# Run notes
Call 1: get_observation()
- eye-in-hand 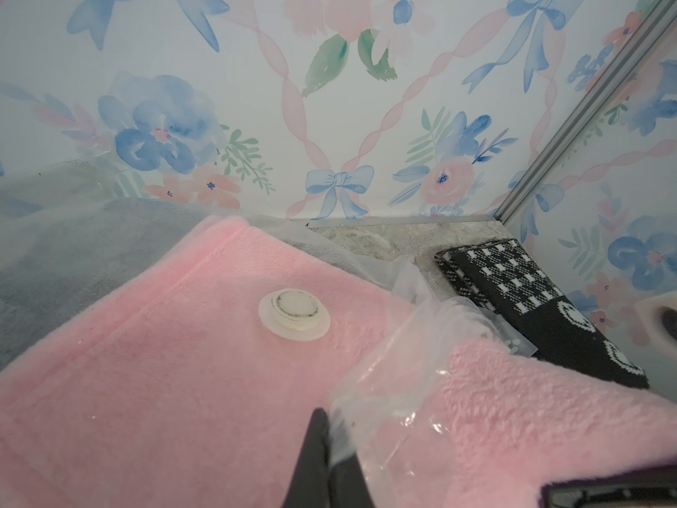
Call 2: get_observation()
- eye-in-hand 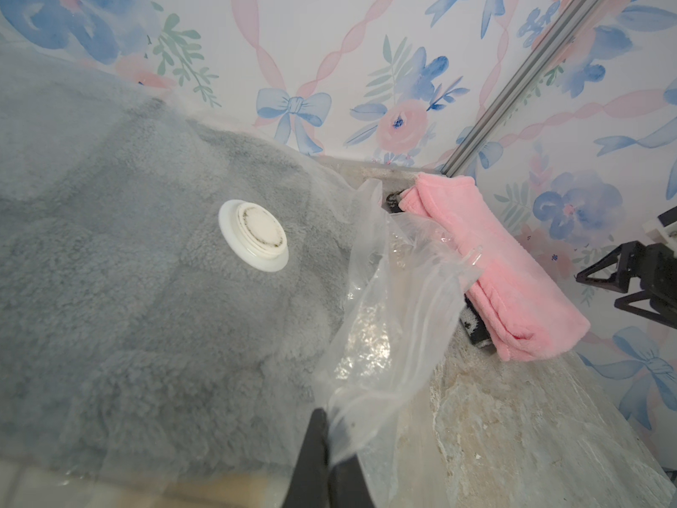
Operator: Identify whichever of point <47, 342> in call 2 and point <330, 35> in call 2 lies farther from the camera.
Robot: point <330, 35> in call 2
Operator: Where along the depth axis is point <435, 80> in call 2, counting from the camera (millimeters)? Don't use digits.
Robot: six hundred six millimetres
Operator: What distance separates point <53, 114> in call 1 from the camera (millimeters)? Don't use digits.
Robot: three hundred forty-seven millimetres
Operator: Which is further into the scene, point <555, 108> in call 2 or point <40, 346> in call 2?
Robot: point <555, 108> in call 2
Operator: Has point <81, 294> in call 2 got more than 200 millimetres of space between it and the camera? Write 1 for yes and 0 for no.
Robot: 0
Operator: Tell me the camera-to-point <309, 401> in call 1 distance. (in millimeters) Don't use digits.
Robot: one hundred fifty-three millimetres
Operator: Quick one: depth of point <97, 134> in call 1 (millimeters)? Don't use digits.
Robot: three hundred seventy-six millimetres
